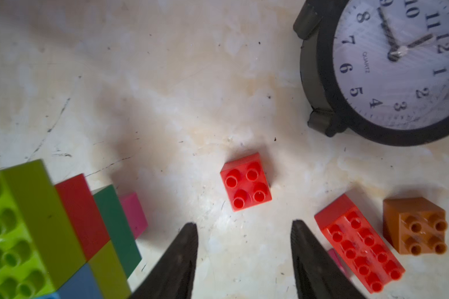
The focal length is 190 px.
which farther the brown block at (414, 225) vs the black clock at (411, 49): The brown block.
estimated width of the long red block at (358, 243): 3.1 cm.
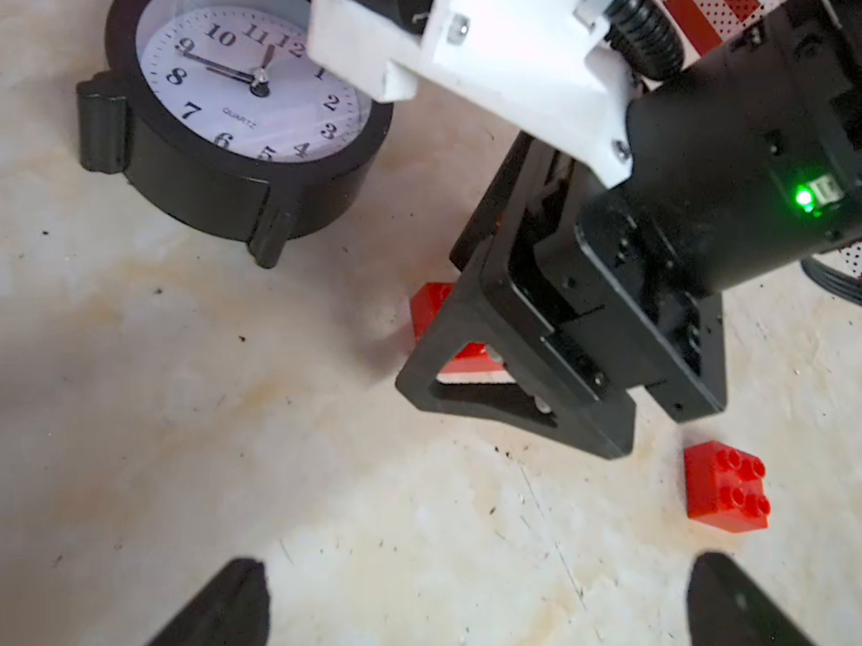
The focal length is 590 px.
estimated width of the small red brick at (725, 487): 3.7 cm.
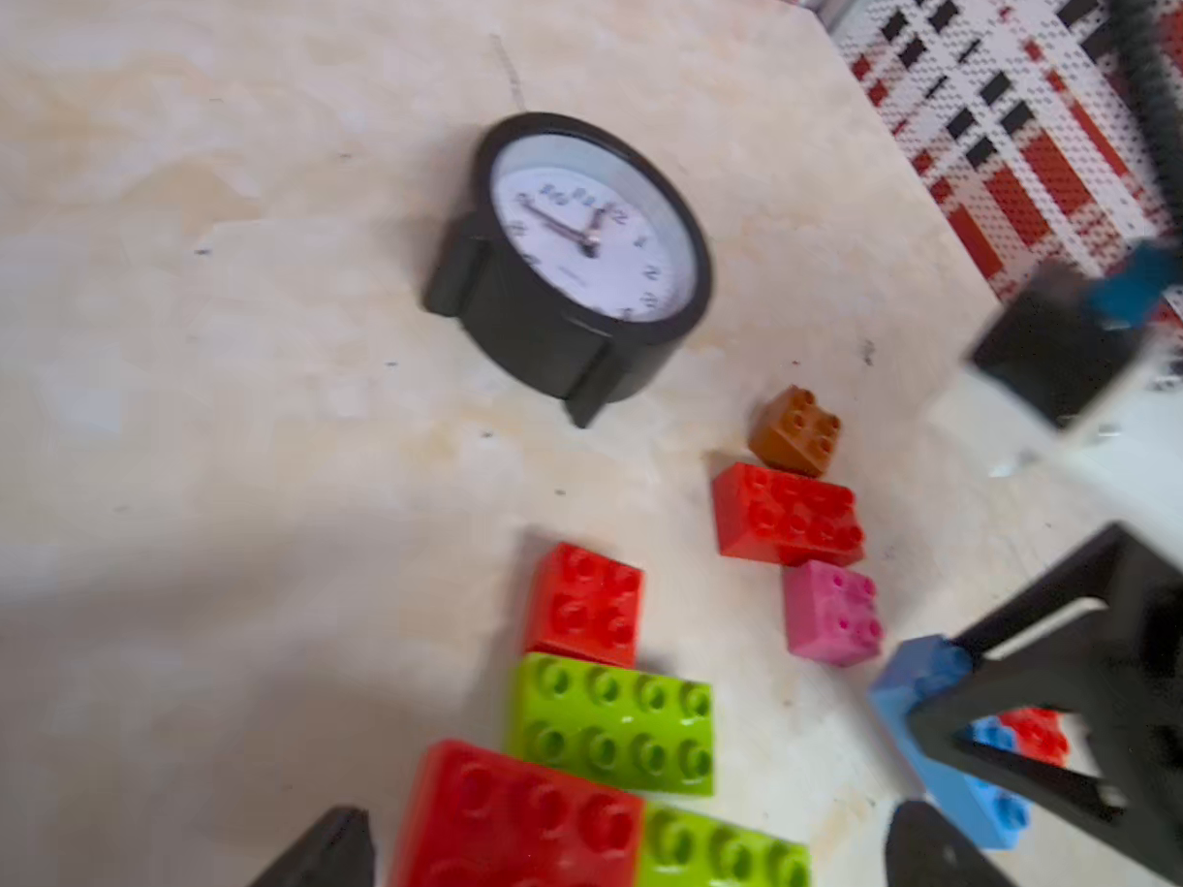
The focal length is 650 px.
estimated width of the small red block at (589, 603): 3.5 cm.
